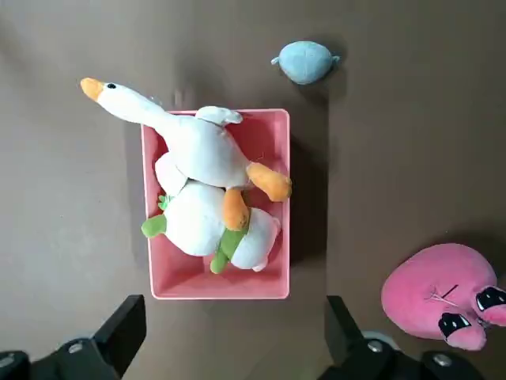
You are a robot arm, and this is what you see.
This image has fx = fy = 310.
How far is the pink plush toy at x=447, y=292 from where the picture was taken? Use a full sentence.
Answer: The camera sees the pink plush toy at x=447, y=292 at a depth of 49.1 centimetres.
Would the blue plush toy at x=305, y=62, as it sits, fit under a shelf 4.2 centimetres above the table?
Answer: No
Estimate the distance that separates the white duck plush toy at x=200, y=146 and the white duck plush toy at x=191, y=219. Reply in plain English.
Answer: Straight-line distance, the white duck plush toy at x=200, y=146 to the white duck plush toy at x=191, y=219: 12.0 centimetres.
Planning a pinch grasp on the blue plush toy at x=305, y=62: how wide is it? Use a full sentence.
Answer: Width-wise, the blue plush toy at x=305, y=62 comes in at 8.3 centimetres.
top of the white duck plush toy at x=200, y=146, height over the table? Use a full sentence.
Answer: The top of the white duck plush toy at x=200, y=146 is 15.4 centimetres above the table.
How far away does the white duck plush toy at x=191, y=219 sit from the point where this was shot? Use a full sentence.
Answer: From where the picture was taken, the white duck plush toy at x=191, y=219 is about 49.9 centimetres away.
